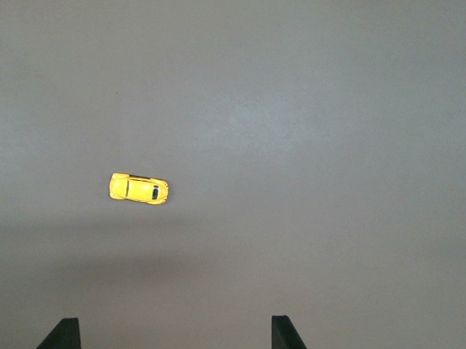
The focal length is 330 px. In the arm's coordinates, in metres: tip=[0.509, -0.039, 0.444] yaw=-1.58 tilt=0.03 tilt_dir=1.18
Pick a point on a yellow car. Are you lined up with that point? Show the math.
Yellow car: pixel (127, 187)
Where the gripper would land: (198, 210)
Offset right in the picture ≈ -0.119 m
Offset up in the picture ≈ 0.048 m
Picture right, in the arm's axes = (cos(yaw), sin(yaw)) = (cos(-1.58), sin(-1.58)) = (-0.009, -1.000)
Picture up, in the arm's axes = (-sin(yaw), cos(yaw)) = (1.000, -0.009)
Move = offset right × picture right + offset up × picture up = -0.119 × (-0.009, -1.000) + 0.048 × (1.000, -0.009) = (0.049, 0.119) m
Goal = tip + move = (0.509, -0.039) + (0.049, 0.119) = (0.558, 0.080) m
Length of the move = √(0.049² + 0.119²) = 0.129 m
Lined up (within 0.02 m)? 0.129 ≥ 0.02, so no
